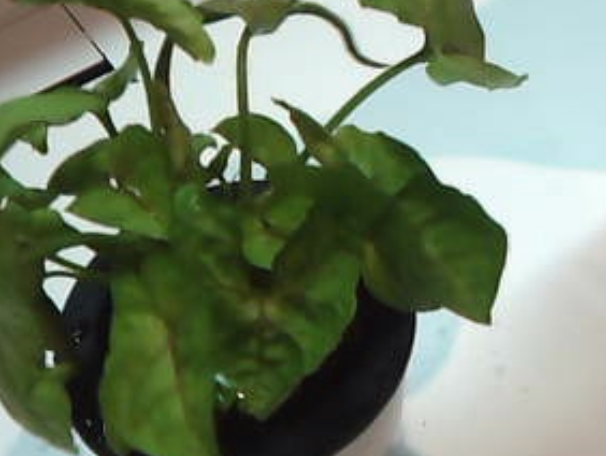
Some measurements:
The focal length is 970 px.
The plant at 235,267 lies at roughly 27.5 centimetres from the camera.
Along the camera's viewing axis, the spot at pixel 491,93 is 59.0 centimetres out.
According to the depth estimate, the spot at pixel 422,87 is 60.2 centimetres from the camera.
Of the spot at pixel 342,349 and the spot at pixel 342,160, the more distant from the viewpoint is the spot at pixel 342,349.
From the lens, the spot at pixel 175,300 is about 26.5 centimetres away.
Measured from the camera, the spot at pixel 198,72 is 64.1 centimetres away.
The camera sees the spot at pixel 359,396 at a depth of 32.9 centimetres.
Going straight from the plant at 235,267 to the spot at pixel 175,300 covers 2.0 centimetres.
